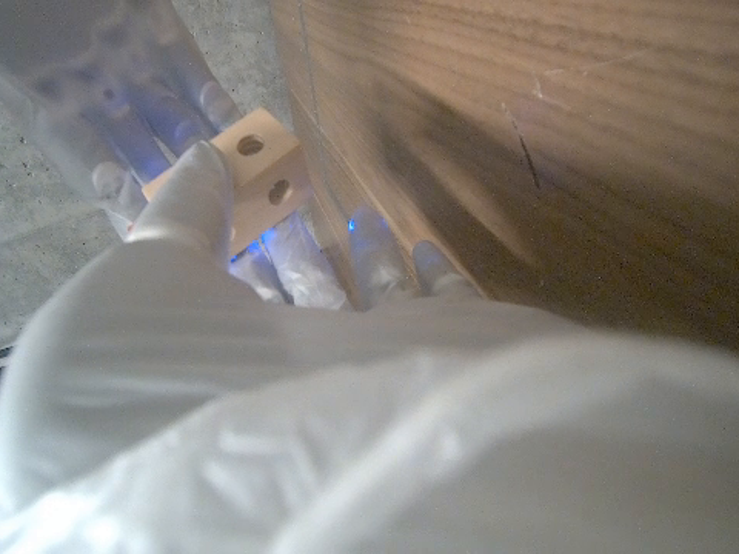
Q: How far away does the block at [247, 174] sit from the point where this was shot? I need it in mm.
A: 127 millimeters
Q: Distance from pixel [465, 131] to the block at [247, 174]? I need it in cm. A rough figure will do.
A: 11 centimeters
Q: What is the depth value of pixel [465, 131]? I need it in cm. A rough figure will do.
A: 18 centimeters
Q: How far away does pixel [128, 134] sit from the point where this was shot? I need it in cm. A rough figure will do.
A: 16 centimeters
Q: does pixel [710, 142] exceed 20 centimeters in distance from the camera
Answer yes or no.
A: No
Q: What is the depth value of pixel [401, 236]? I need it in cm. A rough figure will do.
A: 31 centimeters
